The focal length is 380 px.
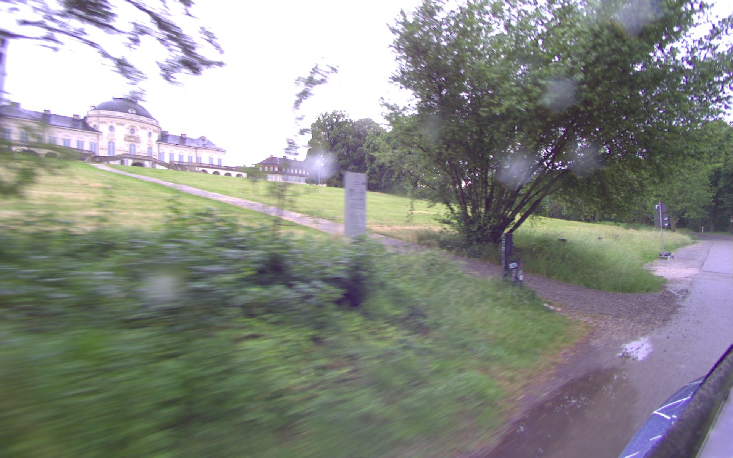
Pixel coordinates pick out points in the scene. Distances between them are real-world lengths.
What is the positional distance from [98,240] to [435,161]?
325 inches

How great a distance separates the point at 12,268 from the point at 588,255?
13430 mm

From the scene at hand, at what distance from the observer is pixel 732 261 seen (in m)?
15.4

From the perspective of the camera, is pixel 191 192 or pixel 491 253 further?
pixel 191 192

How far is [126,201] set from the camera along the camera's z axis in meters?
13.0

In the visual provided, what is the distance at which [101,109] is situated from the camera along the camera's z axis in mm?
4521

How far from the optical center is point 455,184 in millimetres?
11868

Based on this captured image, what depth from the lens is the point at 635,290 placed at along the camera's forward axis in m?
8.77

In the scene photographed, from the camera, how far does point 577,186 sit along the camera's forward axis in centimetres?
1015

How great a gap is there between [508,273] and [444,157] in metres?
4.64

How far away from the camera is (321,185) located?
5.51 meters

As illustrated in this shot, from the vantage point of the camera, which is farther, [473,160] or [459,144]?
[473,160]

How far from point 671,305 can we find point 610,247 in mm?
7155

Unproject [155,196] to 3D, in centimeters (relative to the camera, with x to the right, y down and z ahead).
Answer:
(-834, -108, 1532)

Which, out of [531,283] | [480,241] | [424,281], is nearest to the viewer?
[424,281]

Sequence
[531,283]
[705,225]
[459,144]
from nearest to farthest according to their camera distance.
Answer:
[531,283], [459,144], [705,225]

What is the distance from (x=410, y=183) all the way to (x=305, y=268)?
27.4 feet

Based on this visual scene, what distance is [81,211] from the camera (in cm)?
1006

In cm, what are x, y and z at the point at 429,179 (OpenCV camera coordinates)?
(272, -173, 1515)

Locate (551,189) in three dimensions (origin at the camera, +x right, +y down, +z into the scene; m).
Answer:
(5.77, -1.03, 11.50)

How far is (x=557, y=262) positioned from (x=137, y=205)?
12.9 meters

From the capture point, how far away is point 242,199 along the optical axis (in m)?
18.0
